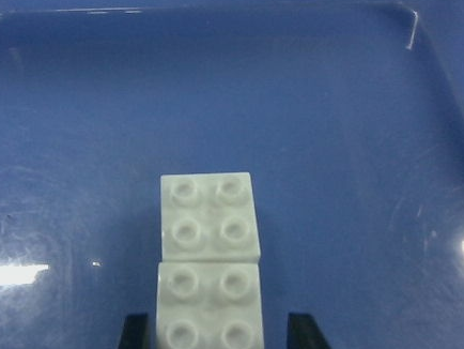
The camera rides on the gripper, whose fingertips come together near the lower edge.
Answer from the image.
The side offset from the fingertips to the blue tray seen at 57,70 works out to 0.070 m to the left.
Along the tool axis, the white block seen at 209,225 sits beyond the tool tip by 0.010 m.
To be in line with the white block seen at 209,225, the fingertips should slide 0.003 m to the left.
